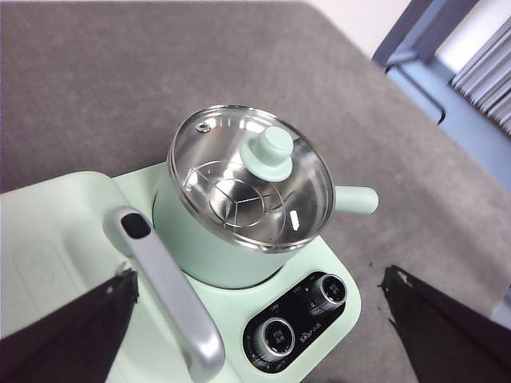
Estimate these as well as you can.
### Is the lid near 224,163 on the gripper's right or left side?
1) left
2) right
1) left

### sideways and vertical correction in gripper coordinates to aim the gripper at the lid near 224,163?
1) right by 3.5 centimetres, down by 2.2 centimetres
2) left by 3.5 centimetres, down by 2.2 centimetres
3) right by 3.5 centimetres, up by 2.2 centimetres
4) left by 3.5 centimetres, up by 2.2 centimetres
2) left by 3.5 centimetres, down by 2.2 centimetres

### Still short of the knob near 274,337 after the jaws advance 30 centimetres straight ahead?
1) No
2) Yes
1) No

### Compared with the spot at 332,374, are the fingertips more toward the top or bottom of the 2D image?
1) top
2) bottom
1) top

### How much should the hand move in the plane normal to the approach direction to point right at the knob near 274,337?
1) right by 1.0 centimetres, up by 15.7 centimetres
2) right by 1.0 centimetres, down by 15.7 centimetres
2) right by 1.0 centimetres, down by 15.7 centimetres

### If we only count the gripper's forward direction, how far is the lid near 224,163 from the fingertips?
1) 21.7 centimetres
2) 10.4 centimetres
1) 21.7 centimetres

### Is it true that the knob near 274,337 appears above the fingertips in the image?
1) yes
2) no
2) no

